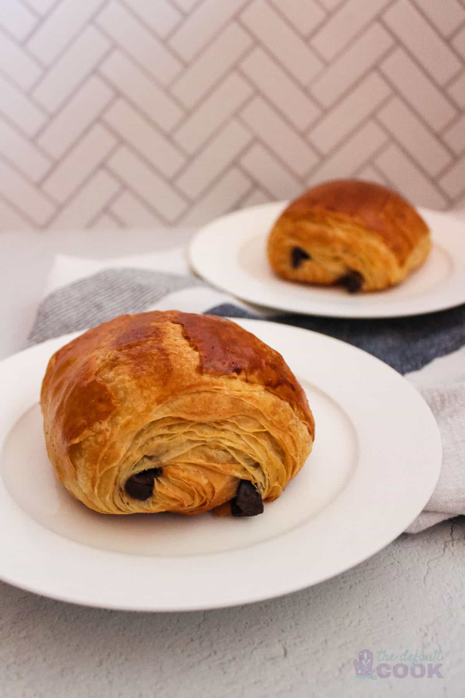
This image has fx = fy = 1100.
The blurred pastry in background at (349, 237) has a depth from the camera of 66.6 centimetres.
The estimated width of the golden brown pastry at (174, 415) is 8.1 centimetres.
